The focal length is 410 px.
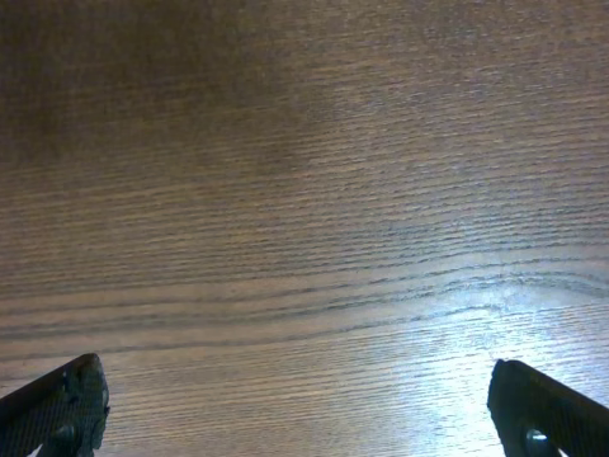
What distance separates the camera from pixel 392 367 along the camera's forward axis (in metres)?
0.18

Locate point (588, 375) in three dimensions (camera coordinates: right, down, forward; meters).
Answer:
(0.126, 0.065, 0.182)

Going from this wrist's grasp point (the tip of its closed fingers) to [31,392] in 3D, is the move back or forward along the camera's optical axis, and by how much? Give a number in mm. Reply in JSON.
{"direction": "back", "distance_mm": 24}

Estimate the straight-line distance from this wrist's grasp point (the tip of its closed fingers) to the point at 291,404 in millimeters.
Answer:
96

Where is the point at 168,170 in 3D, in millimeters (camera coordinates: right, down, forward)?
(-52, -22, 157)

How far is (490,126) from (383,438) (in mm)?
142

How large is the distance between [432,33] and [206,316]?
14.0 centimetres

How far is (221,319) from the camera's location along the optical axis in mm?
171

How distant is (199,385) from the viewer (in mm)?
177

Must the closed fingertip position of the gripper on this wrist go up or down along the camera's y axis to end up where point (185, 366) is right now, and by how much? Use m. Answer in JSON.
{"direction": "down", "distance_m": 0.024}

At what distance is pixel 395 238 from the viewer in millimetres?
166

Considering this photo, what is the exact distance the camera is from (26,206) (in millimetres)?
159

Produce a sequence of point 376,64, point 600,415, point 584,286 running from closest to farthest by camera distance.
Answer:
point 600,415 < point 376,64 < point 584,286

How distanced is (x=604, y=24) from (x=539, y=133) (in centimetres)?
4.4

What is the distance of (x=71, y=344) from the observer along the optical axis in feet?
0.56

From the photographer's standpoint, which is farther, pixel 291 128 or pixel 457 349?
pixel 457 349

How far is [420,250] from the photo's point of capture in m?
0.17

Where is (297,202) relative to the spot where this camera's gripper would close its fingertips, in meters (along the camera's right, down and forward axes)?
(-0.002, -0.045, 0.067)

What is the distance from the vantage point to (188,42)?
14.8 centimetres

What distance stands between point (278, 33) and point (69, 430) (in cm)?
13.5

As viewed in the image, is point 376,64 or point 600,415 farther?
point 376,64

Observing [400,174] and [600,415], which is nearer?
[600,415]

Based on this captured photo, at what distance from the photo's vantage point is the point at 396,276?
0.554 feet

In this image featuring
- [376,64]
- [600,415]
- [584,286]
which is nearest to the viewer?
[600,415]

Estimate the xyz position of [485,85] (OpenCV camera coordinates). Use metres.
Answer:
(0.068, -0.054, 0.154)

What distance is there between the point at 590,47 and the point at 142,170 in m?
0.17

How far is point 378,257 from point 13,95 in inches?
5.95
